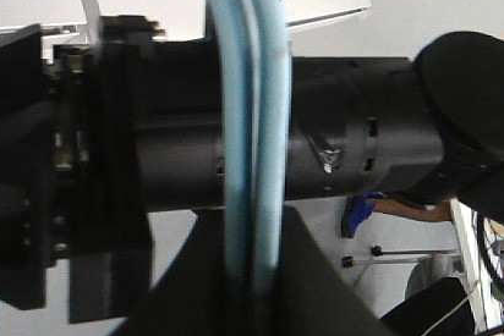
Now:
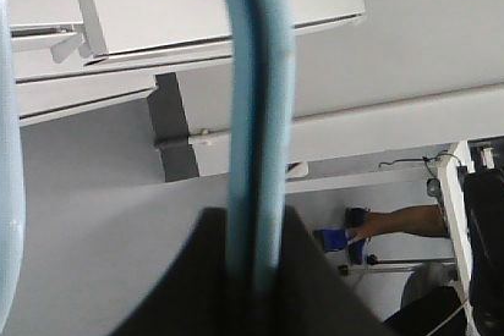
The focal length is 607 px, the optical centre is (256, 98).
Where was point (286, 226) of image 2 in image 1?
on the gripper
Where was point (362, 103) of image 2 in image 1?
hidden
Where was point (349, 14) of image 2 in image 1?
[354, 8]
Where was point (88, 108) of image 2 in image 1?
hidden
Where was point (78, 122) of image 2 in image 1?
hidden
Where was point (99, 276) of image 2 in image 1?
hidden
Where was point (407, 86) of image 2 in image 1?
hidden
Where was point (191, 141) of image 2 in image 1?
hidden
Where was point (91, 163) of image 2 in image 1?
hidden
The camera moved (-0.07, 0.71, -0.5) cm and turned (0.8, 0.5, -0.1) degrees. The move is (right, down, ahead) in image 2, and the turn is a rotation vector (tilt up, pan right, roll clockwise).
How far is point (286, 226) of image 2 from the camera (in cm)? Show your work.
Same point in image 1: it moves with the camera, so can't triangulate
Depth ≈ 10.2 cm
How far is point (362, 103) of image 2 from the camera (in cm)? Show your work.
Same point in image 1: hidden, so can't triangulate
Depth ≈ 139.8 cm
